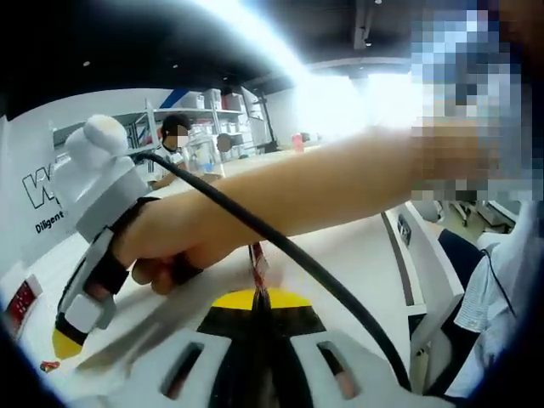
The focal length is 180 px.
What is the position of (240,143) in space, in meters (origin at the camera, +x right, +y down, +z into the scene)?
(-0.647, -1.438, 3.951)

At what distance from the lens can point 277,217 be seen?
0.407ft

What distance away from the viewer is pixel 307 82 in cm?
399.4

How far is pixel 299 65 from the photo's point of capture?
3349mm

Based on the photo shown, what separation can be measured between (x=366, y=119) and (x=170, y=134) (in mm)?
4532

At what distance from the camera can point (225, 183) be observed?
5.21 inches

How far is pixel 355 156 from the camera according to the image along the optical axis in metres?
0.114

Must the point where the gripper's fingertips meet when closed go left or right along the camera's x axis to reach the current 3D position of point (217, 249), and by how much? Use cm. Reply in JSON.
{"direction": "left", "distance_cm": 3.5}

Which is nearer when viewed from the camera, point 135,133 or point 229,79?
point 135,133

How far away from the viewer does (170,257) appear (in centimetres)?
12.7

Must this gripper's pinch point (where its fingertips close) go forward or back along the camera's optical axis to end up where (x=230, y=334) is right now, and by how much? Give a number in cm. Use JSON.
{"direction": "back", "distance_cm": 6.5}

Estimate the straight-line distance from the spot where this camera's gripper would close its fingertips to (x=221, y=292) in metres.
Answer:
0.045

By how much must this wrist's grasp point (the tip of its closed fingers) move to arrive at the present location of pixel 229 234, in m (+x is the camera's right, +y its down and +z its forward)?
(-0.024, -0.031, -0.004)

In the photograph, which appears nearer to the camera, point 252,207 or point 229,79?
point 252,207

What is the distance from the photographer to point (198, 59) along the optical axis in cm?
223.7

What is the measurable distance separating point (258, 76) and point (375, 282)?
15.990ft

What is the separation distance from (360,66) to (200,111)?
3983 mm

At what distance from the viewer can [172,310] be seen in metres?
0.118

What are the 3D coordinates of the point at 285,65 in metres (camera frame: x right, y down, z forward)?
(0.405, -3.322, 3.278)

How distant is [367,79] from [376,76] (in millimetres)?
274

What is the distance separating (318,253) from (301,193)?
0.238ft

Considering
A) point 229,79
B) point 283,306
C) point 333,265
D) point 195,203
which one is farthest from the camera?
point 229,79

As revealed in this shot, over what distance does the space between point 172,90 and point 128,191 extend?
4.005 meters

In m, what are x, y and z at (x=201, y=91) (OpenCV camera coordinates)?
(-1.488, -2.531, 3.198)

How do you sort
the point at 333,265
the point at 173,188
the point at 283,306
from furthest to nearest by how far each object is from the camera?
the point at 173,188
the point at 333,265
the point at 283,306

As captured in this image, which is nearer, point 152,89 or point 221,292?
point 221,292

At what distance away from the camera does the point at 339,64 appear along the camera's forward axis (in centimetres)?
307.1
